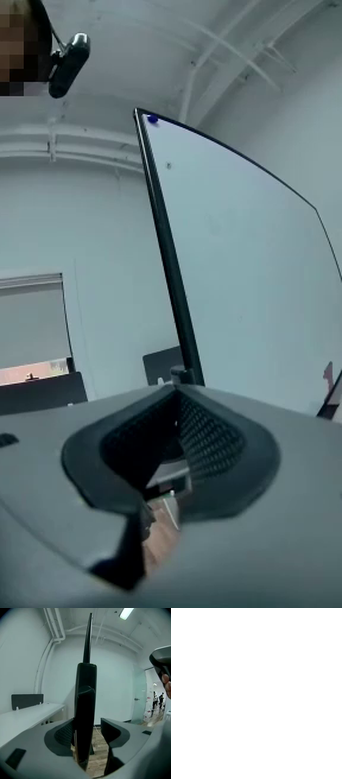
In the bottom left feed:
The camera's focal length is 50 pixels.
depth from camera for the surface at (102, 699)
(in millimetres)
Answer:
About 1446 mm
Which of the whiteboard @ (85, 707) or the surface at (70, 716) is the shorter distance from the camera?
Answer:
The whiteboard @ (85, 707)
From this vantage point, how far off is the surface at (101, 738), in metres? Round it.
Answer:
About 1.00 m
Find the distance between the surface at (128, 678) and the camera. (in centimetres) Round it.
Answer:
About 148 cm
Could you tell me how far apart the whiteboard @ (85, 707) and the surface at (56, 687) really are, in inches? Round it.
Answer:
About 60 in
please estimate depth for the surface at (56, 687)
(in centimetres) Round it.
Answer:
About 133 cm
